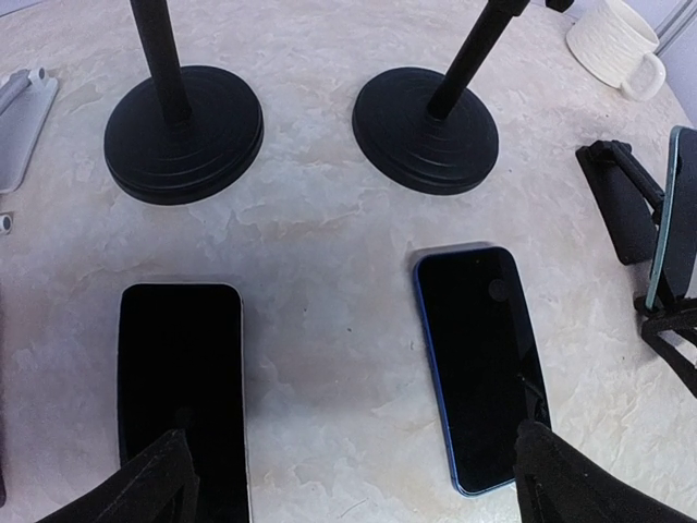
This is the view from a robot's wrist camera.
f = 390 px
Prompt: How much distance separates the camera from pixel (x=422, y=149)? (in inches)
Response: 9.7 in

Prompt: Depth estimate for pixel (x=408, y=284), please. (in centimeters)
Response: 22.8 cm

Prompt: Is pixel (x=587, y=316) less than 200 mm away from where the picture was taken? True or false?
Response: false

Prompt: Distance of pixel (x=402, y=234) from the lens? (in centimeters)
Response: 23.9 cm

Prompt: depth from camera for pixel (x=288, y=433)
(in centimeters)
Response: 18.8 cm

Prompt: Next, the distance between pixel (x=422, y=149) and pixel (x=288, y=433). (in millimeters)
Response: 192 mm

